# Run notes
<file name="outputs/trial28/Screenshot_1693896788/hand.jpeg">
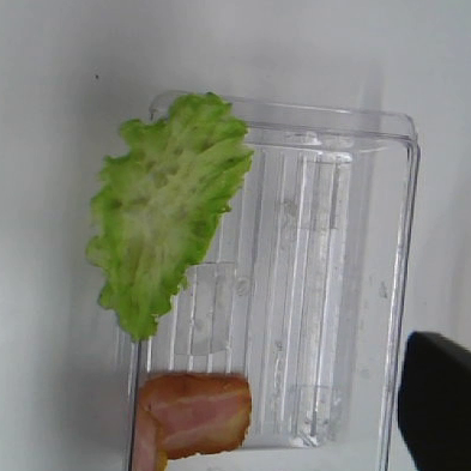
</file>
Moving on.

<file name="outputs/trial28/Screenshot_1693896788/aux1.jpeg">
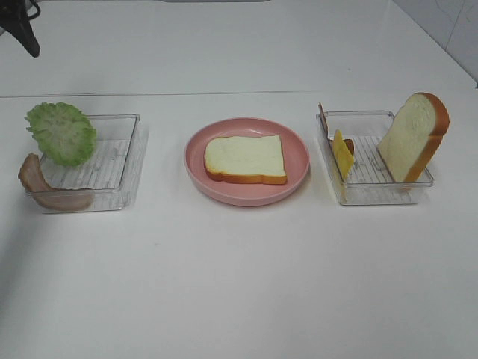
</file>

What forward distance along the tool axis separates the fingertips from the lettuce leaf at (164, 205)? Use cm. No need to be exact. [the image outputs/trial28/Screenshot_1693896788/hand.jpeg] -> 15 cm
